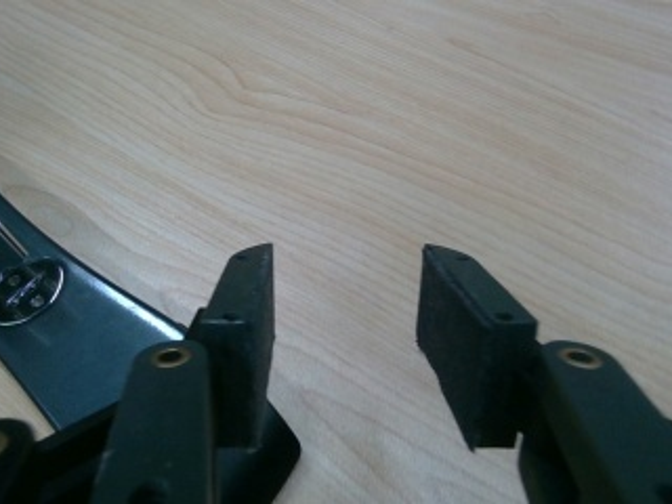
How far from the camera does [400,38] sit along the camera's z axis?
0.908ft

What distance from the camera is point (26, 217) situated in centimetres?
19.3

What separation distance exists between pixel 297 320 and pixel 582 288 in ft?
0.373

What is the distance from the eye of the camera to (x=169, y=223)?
194 mm

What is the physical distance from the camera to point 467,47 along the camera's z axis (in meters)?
0.275

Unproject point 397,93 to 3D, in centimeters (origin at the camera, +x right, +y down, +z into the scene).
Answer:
(3.3, -8.6, 24.8)

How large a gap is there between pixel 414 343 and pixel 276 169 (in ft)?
0.337

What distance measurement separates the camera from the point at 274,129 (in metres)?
0.229

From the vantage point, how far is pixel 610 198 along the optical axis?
21.3 cm

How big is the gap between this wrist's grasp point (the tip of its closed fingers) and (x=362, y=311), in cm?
6.5

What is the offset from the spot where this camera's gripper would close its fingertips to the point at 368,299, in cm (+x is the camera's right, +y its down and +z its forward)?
(1.0, 1.2, 6.6)

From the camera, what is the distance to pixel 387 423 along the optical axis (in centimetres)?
15.3

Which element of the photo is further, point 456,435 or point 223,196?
point 223,196

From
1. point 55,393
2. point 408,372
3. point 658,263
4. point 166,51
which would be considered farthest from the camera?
point 166,51

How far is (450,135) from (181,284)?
0.485ft

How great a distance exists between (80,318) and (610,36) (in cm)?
32.7

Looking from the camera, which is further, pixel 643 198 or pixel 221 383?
pixel 643 198

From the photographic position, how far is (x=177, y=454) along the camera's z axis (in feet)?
0.165

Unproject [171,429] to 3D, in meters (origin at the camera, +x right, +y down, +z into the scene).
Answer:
(-0.020, 0.022, 0.054)

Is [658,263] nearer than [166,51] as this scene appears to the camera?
Yes

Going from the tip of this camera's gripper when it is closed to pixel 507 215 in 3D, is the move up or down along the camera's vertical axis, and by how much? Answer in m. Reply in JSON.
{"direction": "up", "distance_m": 0.023}

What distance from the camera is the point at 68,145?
21.7 centimetres

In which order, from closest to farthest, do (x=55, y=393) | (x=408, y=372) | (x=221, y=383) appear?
1. (x=221, y=383)
2. (x=55, y=393)
3. (x=408, y=372)

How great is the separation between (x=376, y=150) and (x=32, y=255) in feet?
0.506

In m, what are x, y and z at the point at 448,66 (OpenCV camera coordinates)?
(0.064, -0.106, 0.264)

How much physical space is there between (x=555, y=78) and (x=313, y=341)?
0.676ft

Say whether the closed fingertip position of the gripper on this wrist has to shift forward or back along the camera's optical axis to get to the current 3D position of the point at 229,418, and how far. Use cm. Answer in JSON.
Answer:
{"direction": "back", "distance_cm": 3.7}
